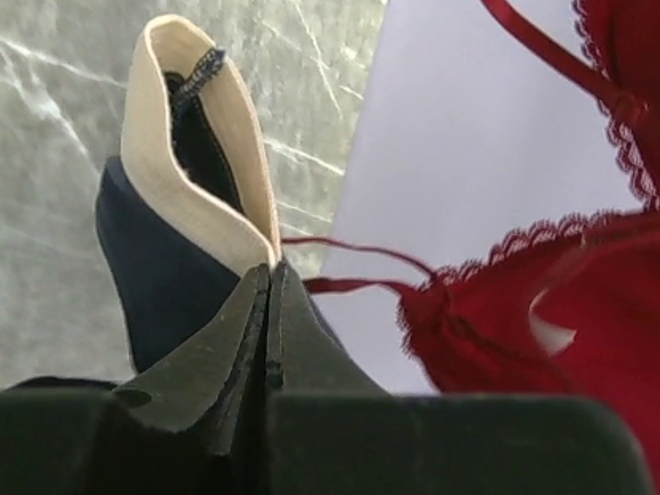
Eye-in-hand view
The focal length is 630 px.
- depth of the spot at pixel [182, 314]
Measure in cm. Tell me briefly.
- From the lens, the spot at pixel [182, 314] is about 16.9 centimeters away.
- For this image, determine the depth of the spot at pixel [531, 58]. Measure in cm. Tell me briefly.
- In this image, the depth of the spot at pixel [531, 58] is roughly 44.4 centimeters.
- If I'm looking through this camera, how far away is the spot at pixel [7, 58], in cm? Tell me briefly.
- Measured from the camera, the spot at pixel [7, 58] is 32.6 centimeters away.
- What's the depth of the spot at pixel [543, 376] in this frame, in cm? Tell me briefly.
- The spot at pixel [543, 376] sits 24.2 centimeters from the camera.
